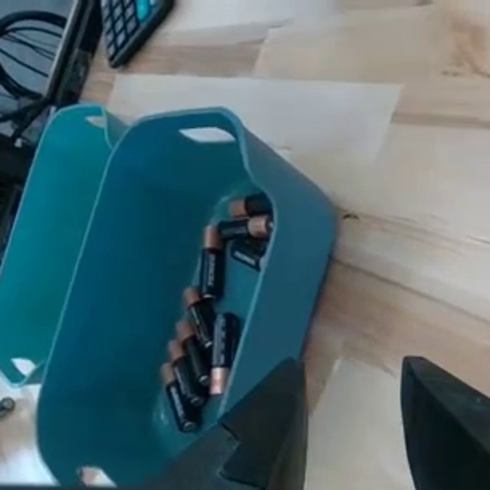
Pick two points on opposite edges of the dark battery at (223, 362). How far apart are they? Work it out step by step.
Physical size ≈ 4.8 cm
Endpoints: (221, 395), (227, 313)
Size in pixels = √((227 - 221)² + (395 - 313)²) = 82 px
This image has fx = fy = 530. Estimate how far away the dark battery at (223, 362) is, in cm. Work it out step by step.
Depth = focal length × physical size / size in pixels = 530 × 4.8 / 82 = 31.0 cm
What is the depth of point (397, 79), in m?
0.27
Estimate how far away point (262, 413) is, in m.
0.08
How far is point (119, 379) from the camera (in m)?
0.34
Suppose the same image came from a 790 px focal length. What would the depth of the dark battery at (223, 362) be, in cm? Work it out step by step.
Depth = focal length × physical size / size in pixels = 790 × 4.8 / 82 = 46.2 cm
